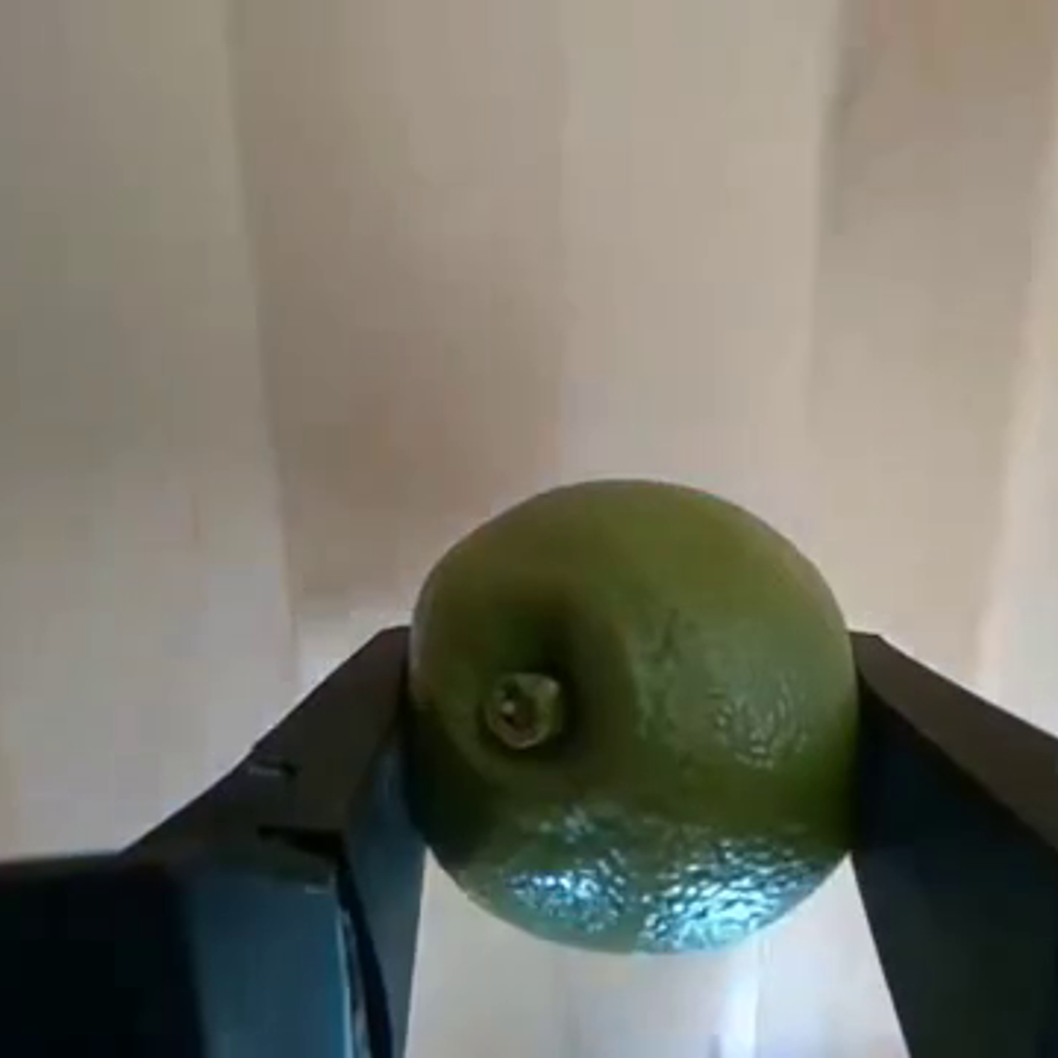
I need the width of the lime near (633, 686). 41mm.
Tell me the distance from the viewpoint to the lime near (633, 686). 80mm.
